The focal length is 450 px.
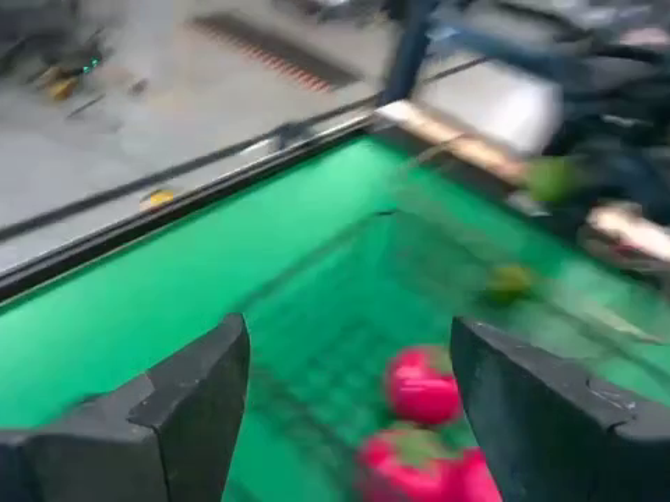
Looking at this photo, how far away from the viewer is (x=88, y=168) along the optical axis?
2.151m

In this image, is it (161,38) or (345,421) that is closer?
(345,421)

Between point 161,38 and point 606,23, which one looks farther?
point 161,38

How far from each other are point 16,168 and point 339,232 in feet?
6.979

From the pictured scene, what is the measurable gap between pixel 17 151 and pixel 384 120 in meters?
2.104

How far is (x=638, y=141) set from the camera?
34.4 cm

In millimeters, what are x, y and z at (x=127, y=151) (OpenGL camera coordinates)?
(-1088, 523, -2312)

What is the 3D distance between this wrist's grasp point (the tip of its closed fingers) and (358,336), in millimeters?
377

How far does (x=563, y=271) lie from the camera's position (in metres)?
0.633

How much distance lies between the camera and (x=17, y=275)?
435 millimetres

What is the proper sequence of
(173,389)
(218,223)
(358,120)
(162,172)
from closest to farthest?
(173,389)
(218,223)
(358,120)
(162,172)

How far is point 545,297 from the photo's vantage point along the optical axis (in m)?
0.582

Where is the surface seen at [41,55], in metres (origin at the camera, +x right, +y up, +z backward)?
(-1.970, 1.315, -2.911)

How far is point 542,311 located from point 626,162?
0.860ft

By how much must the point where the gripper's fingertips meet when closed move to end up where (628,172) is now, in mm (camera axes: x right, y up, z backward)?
(211, 78, -232)

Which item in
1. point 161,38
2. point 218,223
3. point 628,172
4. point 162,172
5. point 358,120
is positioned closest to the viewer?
point 628,172

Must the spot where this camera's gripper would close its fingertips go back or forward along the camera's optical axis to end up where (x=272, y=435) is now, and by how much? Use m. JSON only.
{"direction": "forward", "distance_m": 0.274}

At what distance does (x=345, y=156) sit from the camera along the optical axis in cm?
74.7

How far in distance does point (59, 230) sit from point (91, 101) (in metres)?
1.189

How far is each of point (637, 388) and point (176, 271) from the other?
0.522 metres

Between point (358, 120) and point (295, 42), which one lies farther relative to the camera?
point (295, 42)

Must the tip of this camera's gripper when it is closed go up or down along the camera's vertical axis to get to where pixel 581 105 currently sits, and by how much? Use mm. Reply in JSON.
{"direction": "up", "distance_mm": 123}

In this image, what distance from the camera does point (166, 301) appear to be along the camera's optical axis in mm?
464

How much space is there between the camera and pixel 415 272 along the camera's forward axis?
1.871 feet

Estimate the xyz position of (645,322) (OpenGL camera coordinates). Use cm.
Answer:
(39.3, -9.1, -58.9)

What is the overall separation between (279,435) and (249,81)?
3.207 m

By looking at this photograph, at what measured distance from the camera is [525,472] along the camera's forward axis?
0.252 ft
